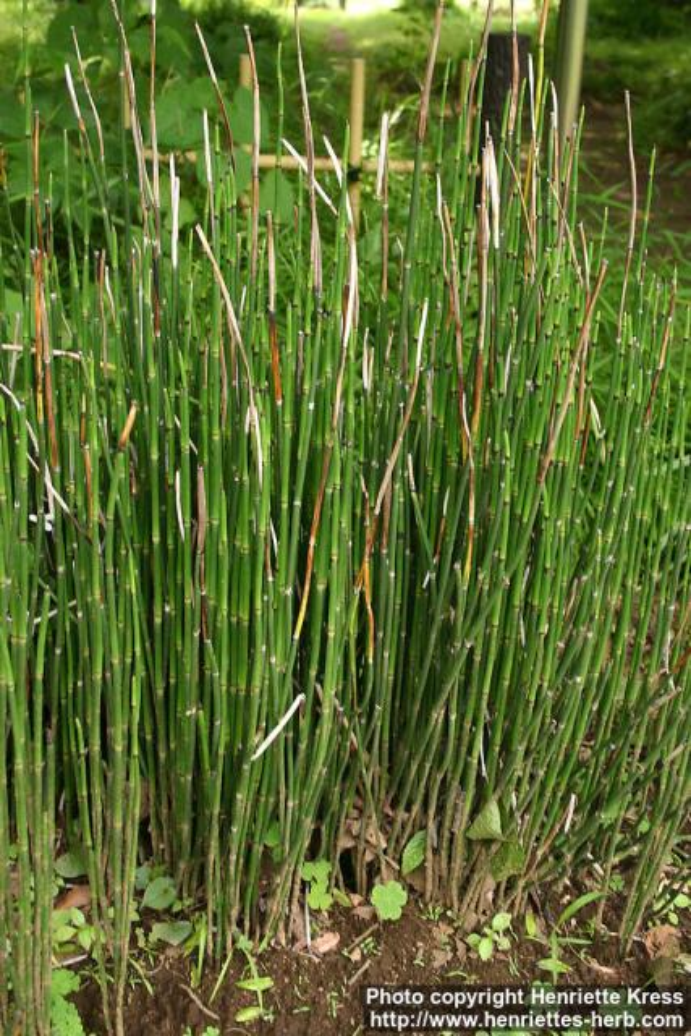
Looking at this photo, is the small green seedling located at <254, 988> or the wooden stake located at <356, 133> farther from where the picture was taken? -> the wooden stake
Compute the depth of the surface at <256, 611> in camera coordinates. (Unit: metres) Round it. -> around 1.9 m
Is the surface at <596, 696> less than 1 m out from the lens? (Y/N) -> N
How far away does the surface at <224, 560> sit from the point where this was shot in metres? Round it. -> around 1.9 m
